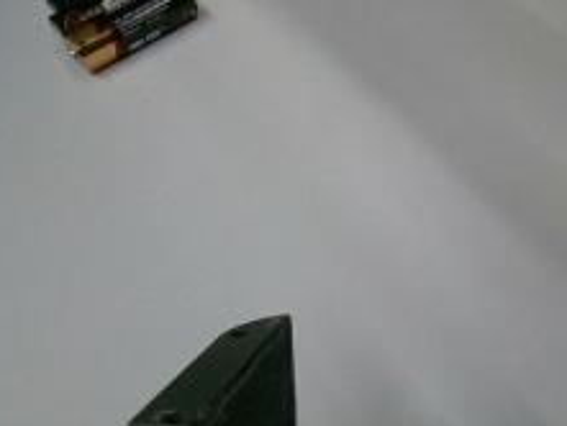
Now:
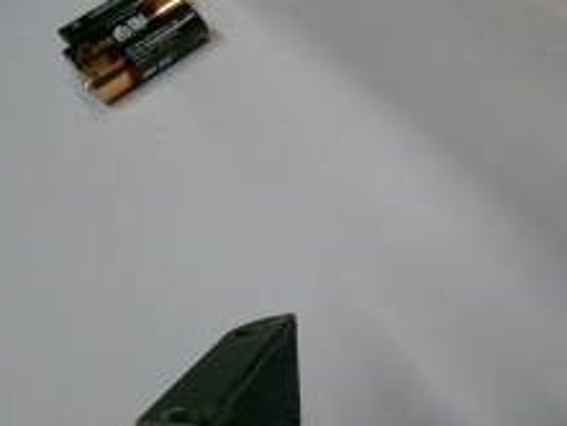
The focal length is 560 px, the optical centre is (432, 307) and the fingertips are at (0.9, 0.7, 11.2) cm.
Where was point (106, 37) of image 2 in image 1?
[94, 6]
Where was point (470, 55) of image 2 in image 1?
[456, 54]
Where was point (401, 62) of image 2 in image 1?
[390, 56]
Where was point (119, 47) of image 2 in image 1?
[107, 17]
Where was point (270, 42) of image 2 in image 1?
[260, 24]
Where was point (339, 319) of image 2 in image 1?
[327, 318]
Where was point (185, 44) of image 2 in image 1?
[174, 19]
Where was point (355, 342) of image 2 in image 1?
[342, 340]
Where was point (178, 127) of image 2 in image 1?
[163, 100]
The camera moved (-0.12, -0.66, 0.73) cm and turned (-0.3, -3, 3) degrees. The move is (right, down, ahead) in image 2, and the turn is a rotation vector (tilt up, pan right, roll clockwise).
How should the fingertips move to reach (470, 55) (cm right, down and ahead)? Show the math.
Match in image 1: (456, 54)
Lens distortion: small, but the shift is too small to rely on once the turn is undone
Estimated depth: about 19.7 cm
Right of the camera = (x - centre x) * depth / focal length = (470 - 432) * 19.7 / 560 = 1.3 cm
Down from the camera = (y - centre y) * depth / focal length = (55 - 307) * 19.7 / 560 = -8.9 cm
From the fingertips = (right, down, depth) - fingertips = (1.3, -8.9, 19.7) - (0.9, 0.7, 11.2) = (0.4, -9.6, 8.5) cm
Would closing now pinch that exact spot? no
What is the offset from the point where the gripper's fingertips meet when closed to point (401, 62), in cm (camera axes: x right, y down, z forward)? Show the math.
Match in image 1: (390, 56)
Lens distortion: small
Corrected for the turn = (390, 56) rotated by (0.3, 3, -3) degrees = (406, 55)
Disparity in y = 55 - 62 = -7 px, too small to triangulate
Estimated depth: about 20.1 cm
Right of the camera = (x - centre x) * depth / focal length = (401 - 432) * 20.1 / 560 = -1.1 cm
Down from the camera = (y - centre y) * depth / focal length = (62 - 307) * 20.1 / 560 = -8.8 cm
From the fingertips = (right, down, depth) - fingertips = (-1.1, -8.8, 20.1) - (0.9, 0.7, 11.2) = (-2.0, -9.5, 8.9) cm
Would closing now pinch that exact spot? no
